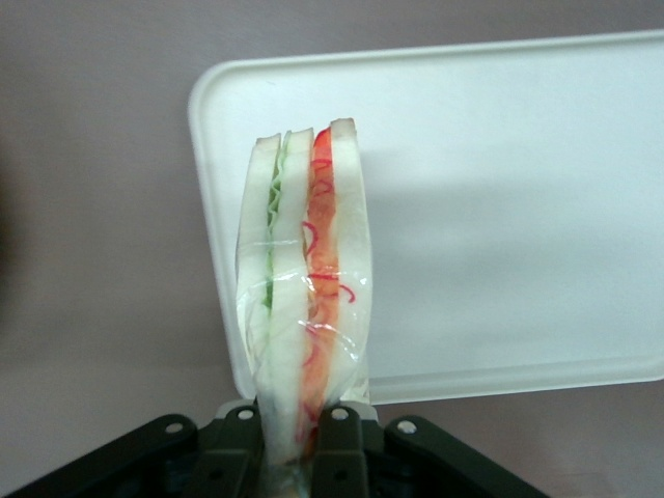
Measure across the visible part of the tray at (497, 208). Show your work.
True span ~ 27.3 cm
Edge pixels: (424, 48), (449, 397)
Span in the image = sqrt((449 - 424)**2 + (397 - 48)**2) = 350 px
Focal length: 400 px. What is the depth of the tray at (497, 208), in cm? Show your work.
Depth = focal length * true span / span in the image = 400 * 27.3 / 350 = 31.2 cm
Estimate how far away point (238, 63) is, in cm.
26.0
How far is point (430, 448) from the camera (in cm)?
10.0
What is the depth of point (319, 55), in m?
0.261
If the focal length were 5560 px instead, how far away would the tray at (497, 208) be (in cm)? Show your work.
Depth = focal length * true span / span in the image = 5560 * 27.3 / 350 = 433.7 cm
